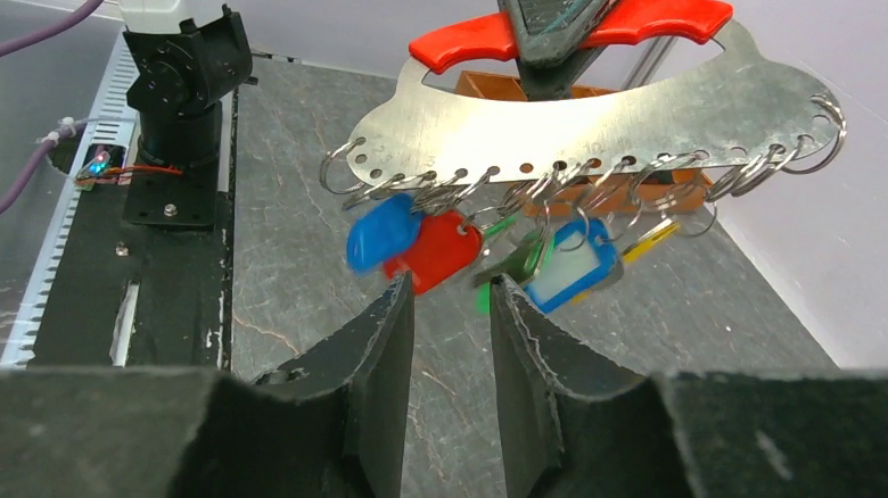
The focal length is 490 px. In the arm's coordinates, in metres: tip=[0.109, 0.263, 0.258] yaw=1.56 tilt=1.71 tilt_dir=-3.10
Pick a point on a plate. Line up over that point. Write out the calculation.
Plate: pixel (615, 123)
Where the gripper would land: below the image
Error right in the image ≈ 0.036 m
Error up in the image ≈ 0.034 m
Image right, in the arm's axes = (cos(yaw), sin(yaw)) = (cos(1.56), sin(1.56)) = (0.011, 1.000)
Image up, in the arm's axes = (-sin(yaw), cos(yaw)) = (-1.000, 0.011)
Move = error right × image right + error up × image up = 0.036 × (0.011, 1.000) + 0.034 × (-1.000, 0.011) = (-0.034, 0.036) m
Goal = tip + move = (0.109, 0.263) + (-0.034, 0.036) = (0.075, 0.299) m
Distance to move = √((-0.034)² + 0.036²) = 0.050 m
Lined up to begin with (within 0.02 m)? 0.050 ≥ 0.02, so no
